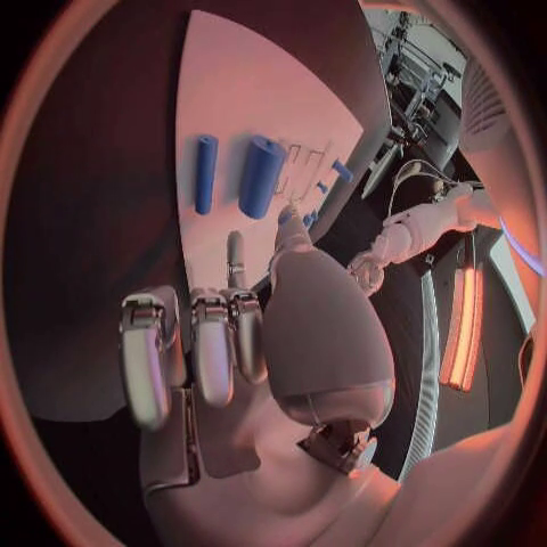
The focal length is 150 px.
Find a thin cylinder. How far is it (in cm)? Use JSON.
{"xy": [204, 172], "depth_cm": 9.1}
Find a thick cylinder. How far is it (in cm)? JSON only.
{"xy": [261, 177], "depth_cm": 12.1}
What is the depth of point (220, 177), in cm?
12.3
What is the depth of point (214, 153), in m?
0.086
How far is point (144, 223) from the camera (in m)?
0.096
